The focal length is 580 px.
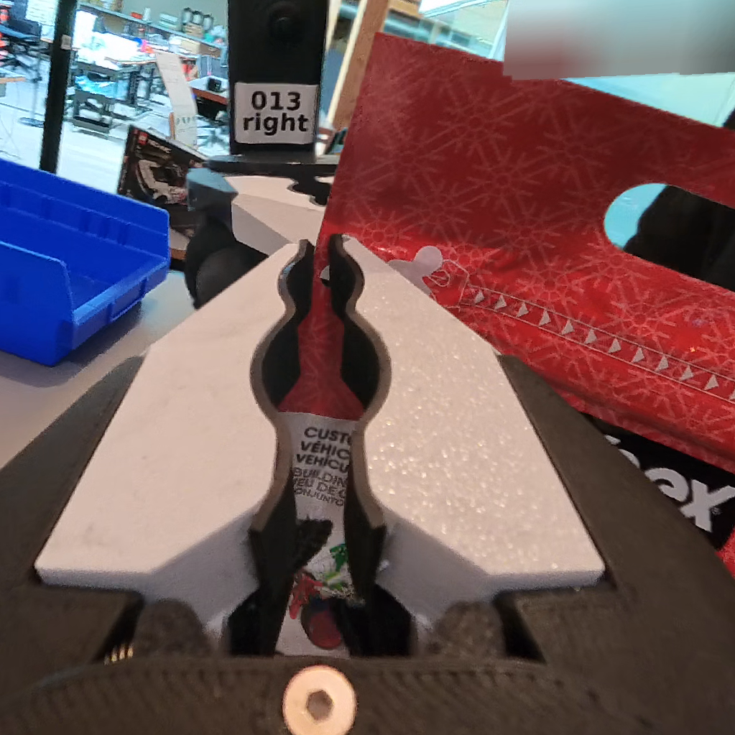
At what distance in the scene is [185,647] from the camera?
2.30 inches

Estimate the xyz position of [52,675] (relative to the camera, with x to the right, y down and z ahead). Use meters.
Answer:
(-0.030, 0.028, 0.056)

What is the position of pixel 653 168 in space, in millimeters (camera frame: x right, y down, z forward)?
(61, -44, 127)

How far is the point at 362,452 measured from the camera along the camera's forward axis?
8.0 cm

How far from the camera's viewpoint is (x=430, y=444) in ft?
0.27

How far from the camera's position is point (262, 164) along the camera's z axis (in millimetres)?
233

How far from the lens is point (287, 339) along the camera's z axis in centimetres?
10.1

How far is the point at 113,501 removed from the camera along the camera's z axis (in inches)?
2.80

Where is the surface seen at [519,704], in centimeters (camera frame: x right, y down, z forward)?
(1.2, 2.8, 5.4)

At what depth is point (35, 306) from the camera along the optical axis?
0.44 meters

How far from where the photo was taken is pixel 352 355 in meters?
0.11

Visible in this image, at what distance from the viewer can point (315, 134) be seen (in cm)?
28.1
